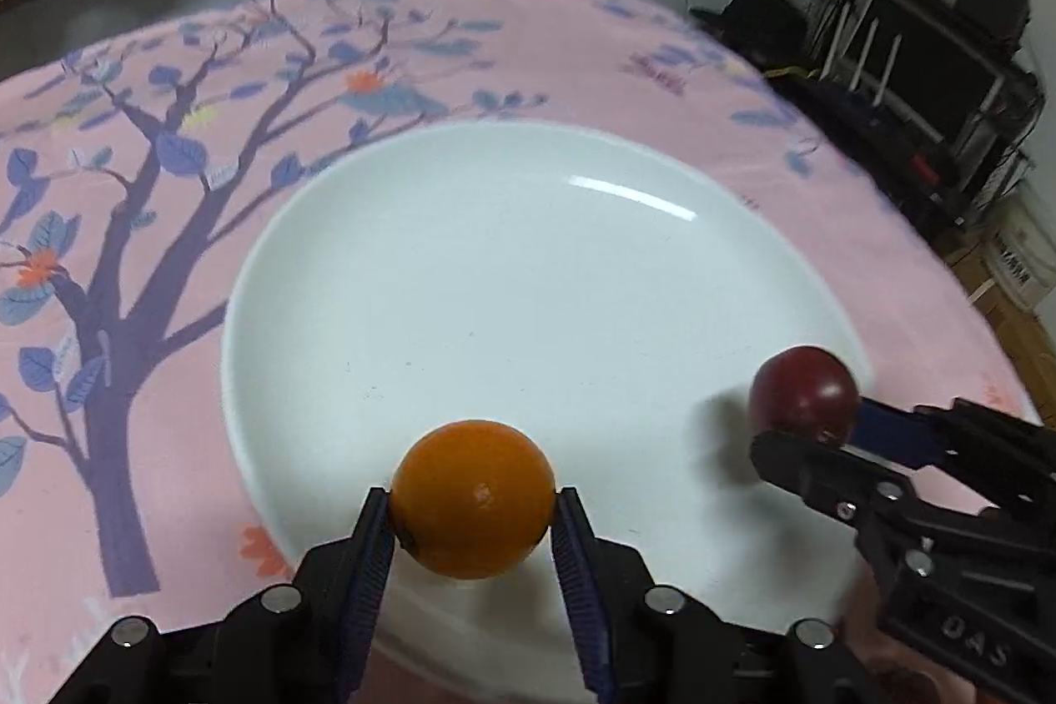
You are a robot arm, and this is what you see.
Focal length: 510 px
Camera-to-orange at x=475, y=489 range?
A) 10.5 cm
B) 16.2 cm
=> A)
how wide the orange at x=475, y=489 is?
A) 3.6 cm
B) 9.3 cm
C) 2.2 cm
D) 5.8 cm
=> A)
